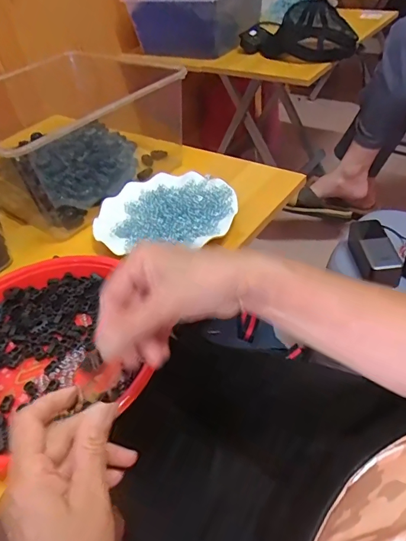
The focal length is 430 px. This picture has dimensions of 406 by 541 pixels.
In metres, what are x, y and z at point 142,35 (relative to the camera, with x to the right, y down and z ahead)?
(-0.166, -0.644, 1.149)

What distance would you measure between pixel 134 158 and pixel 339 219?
0.786 metres

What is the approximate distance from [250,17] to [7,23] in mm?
589

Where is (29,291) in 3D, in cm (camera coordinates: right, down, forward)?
(-20.1, 2.4, 50.1)

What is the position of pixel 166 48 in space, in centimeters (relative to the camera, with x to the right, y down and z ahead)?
(-10.0, -60.0, 113.3)

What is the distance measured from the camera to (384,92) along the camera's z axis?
1.059m

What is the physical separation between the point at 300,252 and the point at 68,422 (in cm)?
106.2

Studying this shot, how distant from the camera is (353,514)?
0.282 metres

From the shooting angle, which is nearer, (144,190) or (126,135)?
(144,190)

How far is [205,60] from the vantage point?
110.2 centimetres

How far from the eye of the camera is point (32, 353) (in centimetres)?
43.8

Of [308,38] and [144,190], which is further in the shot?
[308,38]

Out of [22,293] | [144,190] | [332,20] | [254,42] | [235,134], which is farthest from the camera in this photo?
[235,134]

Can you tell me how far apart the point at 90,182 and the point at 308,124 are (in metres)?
1.525

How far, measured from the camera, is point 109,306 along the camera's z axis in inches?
12.70

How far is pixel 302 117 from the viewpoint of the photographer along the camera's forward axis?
1.946 metres

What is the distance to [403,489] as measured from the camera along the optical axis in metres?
0.280

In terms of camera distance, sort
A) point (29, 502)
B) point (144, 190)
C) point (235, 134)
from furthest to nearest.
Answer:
1. point (235, 134)
2. point (144, 190)
3. point (29, 502)

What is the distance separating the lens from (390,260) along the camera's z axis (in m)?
0.697

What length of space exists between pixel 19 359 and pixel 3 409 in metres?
0.055

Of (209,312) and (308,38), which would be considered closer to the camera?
(209,312)

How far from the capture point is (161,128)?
797 millimetres

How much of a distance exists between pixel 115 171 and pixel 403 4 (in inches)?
53.26
